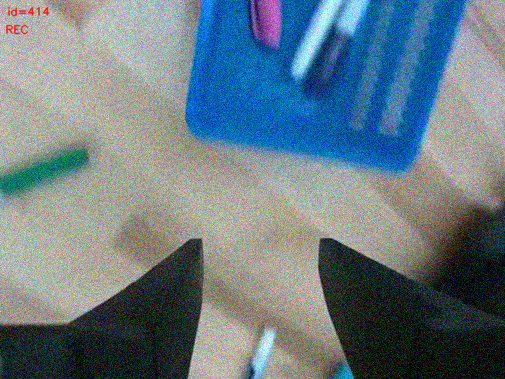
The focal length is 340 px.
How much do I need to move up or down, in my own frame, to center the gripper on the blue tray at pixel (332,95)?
1.5 inches up
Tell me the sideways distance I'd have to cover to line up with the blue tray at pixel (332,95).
2.0 inches to the right
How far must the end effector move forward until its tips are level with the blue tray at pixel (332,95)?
4.5 inches
